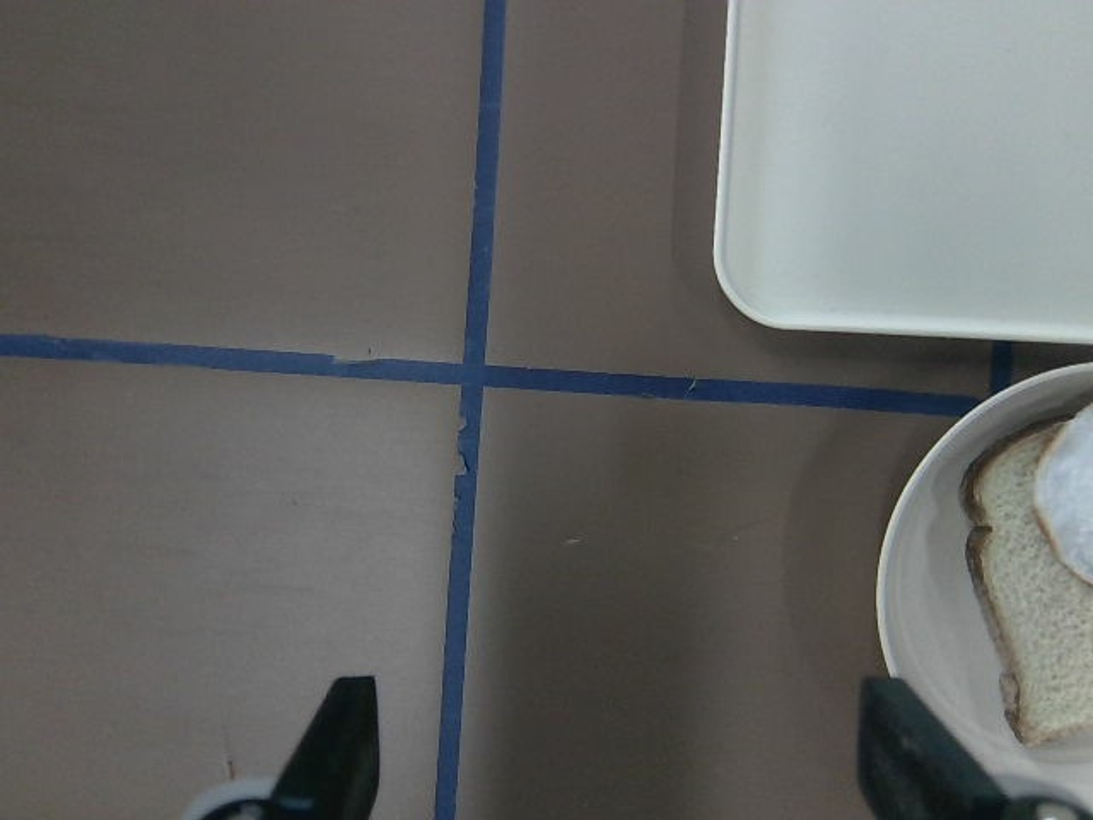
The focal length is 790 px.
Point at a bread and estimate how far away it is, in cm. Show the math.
Location: (1037, 605)
Opposite edges: (1005, 439), (1058, 737)
Size in pixels = √((1058 − 1005)² + (737 − 439)²) = 303 px
Actual size ≈ 13.5 cm
Distance = focal length × actual size ÷ size in pixels = 790 × 13.5 ÷ 303 = 35.2 cm
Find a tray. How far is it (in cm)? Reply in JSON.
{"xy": [905, 175], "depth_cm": 35.3}
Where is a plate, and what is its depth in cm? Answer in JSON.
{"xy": [935, 639], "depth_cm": 36.1}
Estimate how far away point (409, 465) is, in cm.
36.5
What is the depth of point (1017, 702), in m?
0.350
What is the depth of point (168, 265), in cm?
36.1
